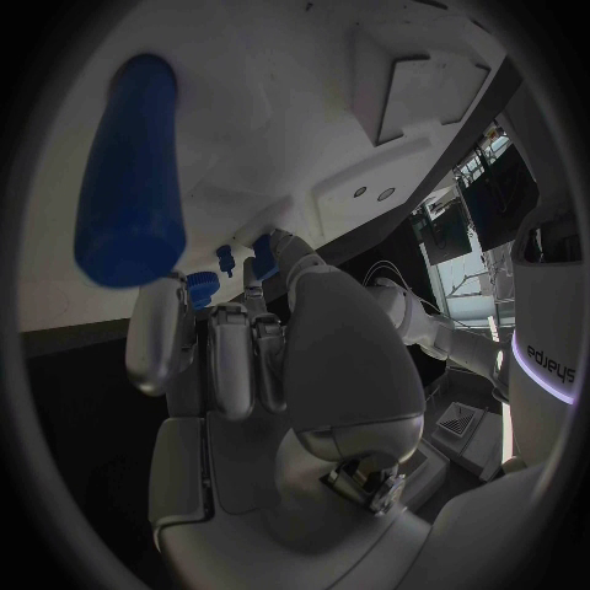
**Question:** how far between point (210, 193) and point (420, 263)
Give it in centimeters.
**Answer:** 148.3

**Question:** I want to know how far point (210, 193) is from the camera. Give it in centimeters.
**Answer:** 7.5

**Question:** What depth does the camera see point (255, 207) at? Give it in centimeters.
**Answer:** 10.7

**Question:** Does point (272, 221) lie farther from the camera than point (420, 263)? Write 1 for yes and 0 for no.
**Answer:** 0

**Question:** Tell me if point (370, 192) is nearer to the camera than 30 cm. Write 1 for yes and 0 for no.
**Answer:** 1

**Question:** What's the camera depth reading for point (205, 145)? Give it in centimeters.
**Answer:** 4.2

